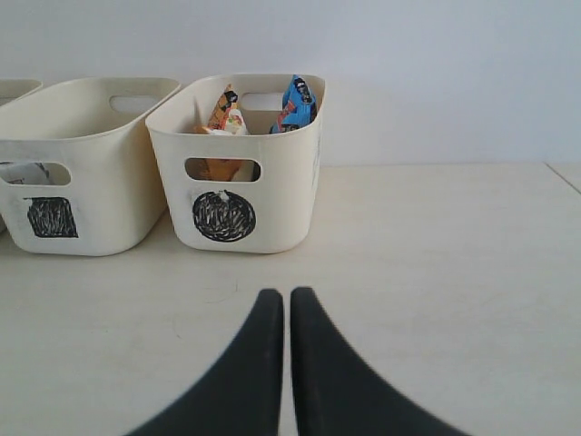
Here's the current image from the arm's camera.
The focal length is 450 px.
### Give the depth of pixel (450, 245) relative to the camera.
roughly 50.3 centimeters

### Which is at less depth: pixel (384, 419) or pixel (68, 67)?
pixel (384, 419)

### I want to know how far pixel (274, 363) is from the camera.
roughly 8.0 centimeters

